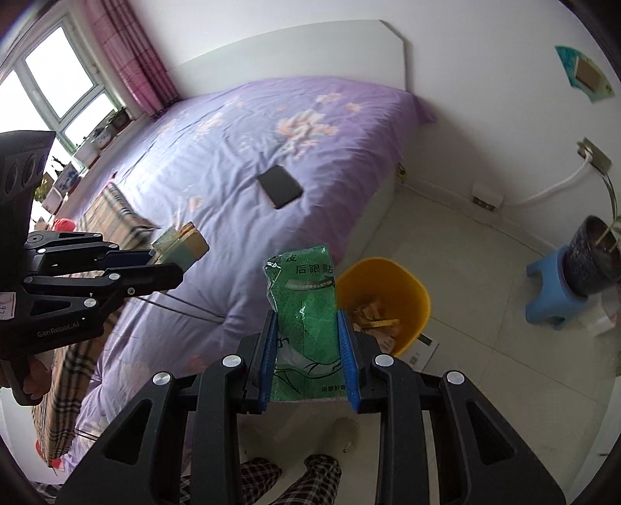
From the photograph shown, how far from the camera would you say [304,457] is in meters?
0.602

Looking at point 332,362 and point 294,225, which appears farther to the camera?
point 294,225

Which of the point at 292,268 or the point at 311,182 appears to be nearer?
the point at 292,268

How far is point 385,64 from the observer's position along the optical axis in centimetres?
60.2

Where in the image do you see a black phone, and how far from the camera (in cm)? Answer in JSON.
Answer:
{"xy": [280, 185], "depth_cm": 55.2}

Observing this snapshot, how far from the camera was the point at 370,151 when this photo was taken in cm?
55.4

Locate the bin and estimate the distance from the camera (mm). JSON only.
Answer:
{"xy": [415, 306], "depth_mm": 518}

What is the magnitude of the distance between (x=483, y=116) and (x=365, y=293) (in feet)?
2.356

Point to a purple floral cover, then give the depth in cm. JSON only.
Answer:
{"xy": [252, 155], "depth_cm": 67.2}

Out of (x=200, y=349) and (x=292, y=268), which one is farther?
(x=200, y=349)

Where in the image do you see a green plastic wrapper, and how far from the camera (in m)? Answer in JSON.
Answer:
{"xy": [305, 303], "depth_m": 0.124}

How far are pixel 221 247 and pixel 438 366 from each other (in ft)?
2.510

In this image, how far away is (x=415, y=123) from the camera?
67.2 centimetres

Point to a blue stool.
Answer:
(550, 291)

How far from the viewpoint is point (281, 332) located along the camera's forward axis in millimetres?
116

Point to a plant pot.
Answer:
[590,260]

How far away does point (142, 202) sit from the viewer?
77.4 centimetres

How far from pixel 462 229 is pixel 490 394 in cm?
69.2

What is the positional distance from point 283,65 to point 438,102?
27.47 inches

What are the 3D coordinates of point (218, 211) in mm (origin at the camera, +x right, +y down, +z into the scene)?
(-235, -113, 574)

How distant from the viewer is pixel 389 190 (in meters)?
0.919

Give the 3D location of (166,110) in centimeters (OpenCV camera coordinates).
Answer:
(-115.9, -116.8, 140.3)

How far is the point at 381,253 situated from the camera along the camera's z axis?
0.926 m
